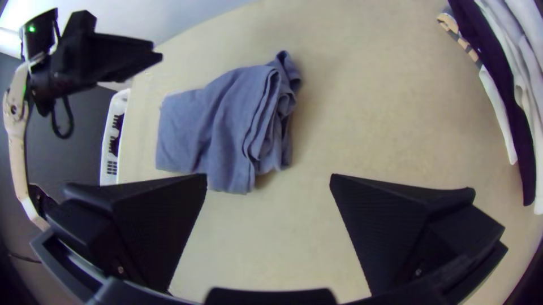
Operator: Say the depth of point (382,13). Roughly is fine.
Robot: 216 millimetres or so.
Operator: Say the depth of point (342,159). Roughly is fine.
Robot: 221 millimetres or so.
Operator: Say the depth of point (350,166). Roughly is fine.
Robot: 215 millimetres or so.
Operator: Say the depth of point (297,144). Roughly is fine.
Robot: 253 millimetres or so.
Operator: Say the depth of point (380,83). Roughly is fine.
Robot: 210 millimetres or so.
